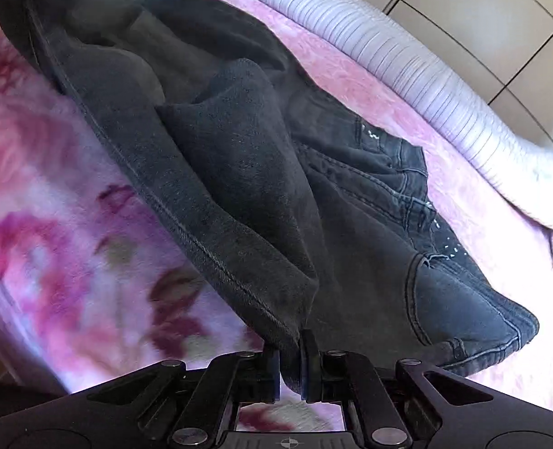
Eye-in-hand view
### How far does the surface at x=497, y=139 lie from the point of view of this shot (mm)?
610 millimeters

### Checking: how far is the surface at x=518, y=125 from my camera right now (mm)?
1474 millimeters

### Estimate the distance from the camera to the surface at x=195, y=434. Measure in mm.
50 millimeters

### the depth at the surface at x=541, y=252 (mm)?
603 millimeters

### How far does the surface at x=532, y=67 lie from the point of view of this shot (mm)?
1279 millimeters

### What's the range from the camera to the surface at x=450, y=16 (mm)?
1448 millimeters

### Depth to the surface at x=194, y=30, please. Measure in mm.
372 millimeters

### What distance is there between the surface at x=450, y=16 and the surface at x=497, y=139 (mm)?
1404 millimeters

